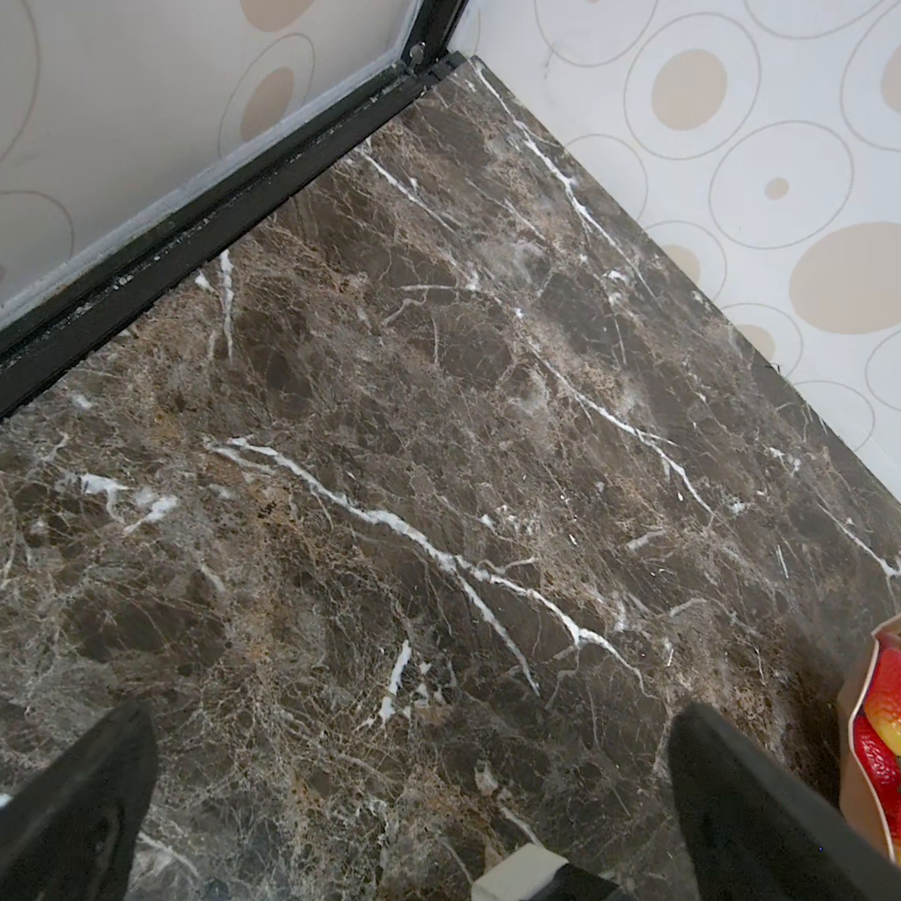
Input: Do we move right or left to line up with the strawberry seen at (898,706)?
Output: right
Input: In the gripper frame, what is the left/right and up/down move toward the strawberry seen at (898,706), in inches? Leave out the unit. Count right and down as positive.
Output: (12.4, 8.2)
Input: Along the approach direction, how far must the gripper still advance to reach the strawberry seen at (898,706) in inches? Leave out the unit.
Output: 6.5
